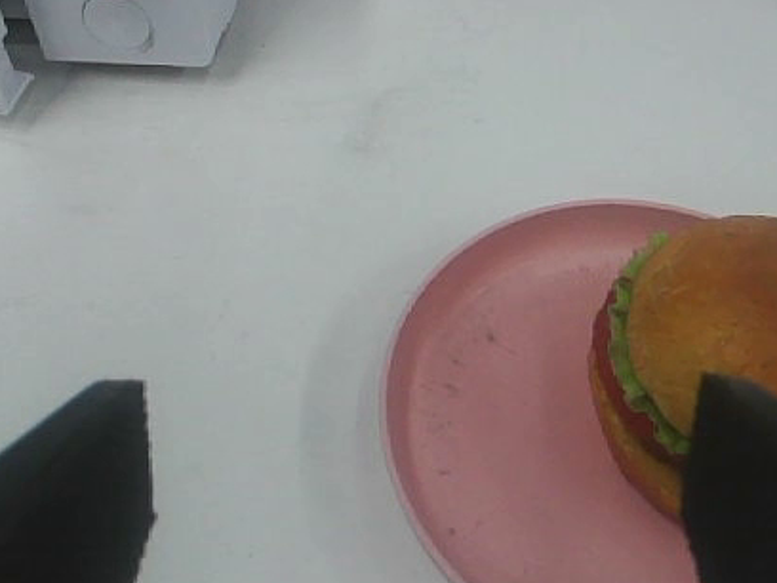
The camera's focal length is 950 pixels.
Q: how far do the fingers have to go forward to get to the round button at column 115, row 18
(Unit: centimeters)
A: 40.7
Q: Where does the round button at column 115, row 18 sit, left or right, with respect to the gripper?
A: left
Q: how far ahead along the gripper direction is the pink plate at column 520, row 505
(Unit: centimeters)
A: 20.3
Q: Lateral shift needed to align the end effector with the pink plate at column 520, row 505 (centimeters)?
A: 4.4 to the right
